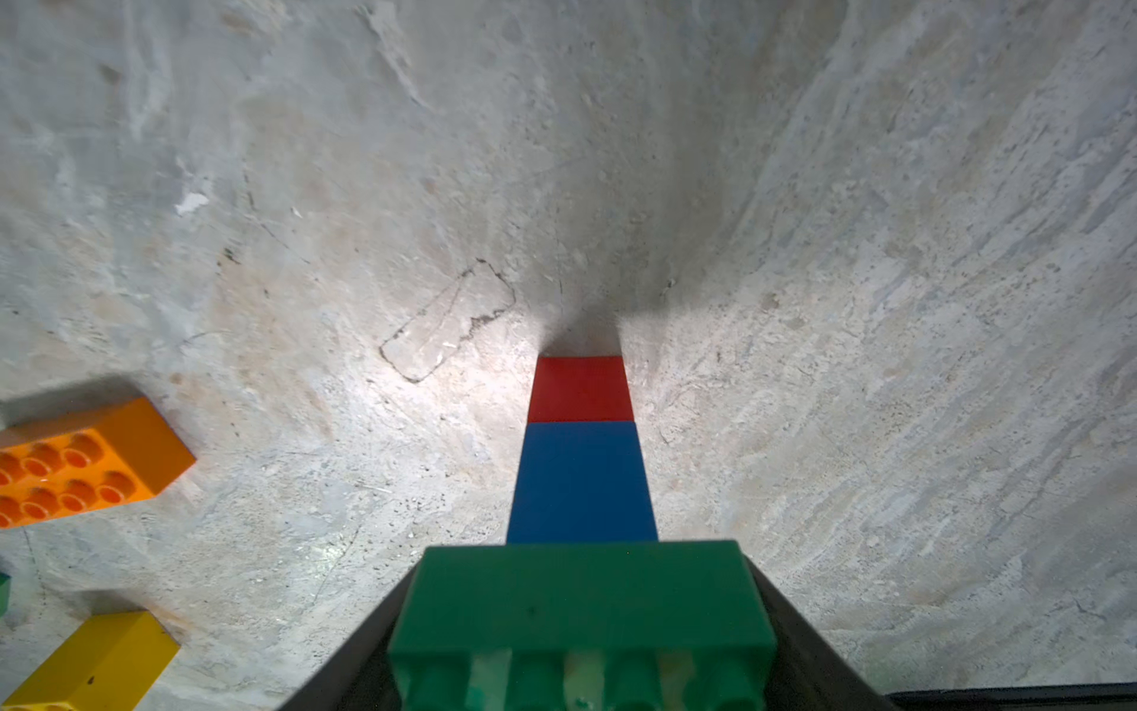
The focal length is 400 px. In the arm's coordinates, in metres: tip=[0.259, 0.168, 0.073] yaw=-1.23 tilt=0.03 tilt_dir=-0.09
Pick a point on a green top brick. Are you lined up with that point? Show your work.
Green top brick: at (581, 602)
Where the gripper would land: (579, 406)
Offset right in the picture ≈ 0.000 m
Offset up in the picture ≈ 0.021 m, after correcting for the viewing angle (in raw pixels, the point is below the landing spot)
Picture right, in the arm's axes = (cos(yaw), sin(yaw)) = (cos(-1.23), sin(-1.23)) = (0.334, -0.942)
Picture up, in the arm's axes = (-sin(yaw), cos(yaw)) = (0.942, 0.334)
Move = offset right · picture right + offset up · picture up = 0.000 · (0.334, -0.942) + 0.021 · (0.942, 0.334) = (0.020, 0.007) m
New position = tip + move = (0.259, 0.168) + (0.020, 0.007) = (0.279, 0.175) m
Length of the move = √(0.020² + 0.007²) = 0.021 m
Lined up (within 0.02 m)? 0.021 ≥ 0.02, so no
